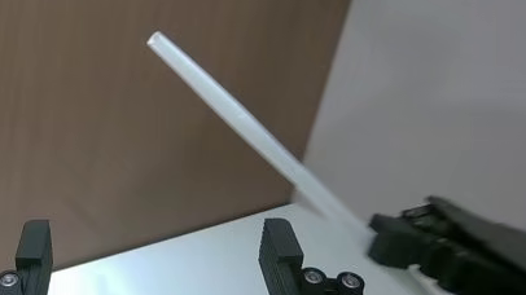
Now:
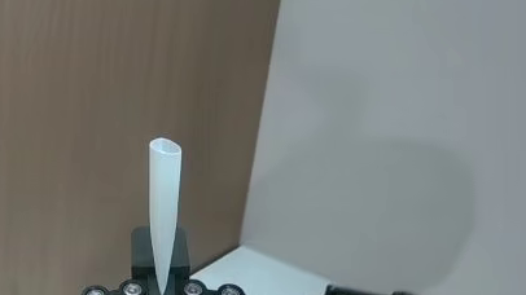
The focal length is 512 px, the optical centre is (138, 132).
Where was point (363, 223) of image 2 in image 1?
[424, 191]
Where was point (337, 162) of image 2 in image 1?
[405, 124]
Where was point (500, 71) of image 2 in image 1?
out of view
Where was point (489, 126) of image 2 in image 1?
out of view
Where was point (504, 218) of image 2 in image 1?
out of view
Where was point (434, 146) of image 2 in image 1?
[517, 115]
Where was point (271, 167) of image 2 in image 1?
[333, 124]
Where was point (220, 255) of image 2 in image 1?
[268, 207]
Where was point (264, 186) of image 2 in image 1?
[324, 144]
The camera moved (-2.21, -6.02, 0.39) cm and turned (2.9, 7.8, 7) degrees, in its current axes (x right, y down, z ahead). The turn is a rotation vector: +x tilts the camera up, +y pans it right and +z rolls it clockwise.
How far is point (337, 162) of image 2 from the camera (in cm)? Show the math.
In image 1: (405, 124)
Lens distortion: small
Without the rotation = (405, 124) rotated by (-2.9, -7.8, -7) degrees = (320, 123)
Parallax in y = 123 - 162 = -39 px
Pixels from centre = 123 - 132 = -9 px
Depth = (focal length · move down - pixels from centre · move ahead) / parallax = (512 · (-6.02) - (-9) · 0.39) / (-39) = (-3082.24 - (-3.51)) / (-39) = -3078.73 / (-39) = 78.9 cm
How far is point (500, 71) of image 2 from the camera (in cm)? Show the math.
In image 1: out of view, so can't triangulate
Depth ≈ 63.1 cm
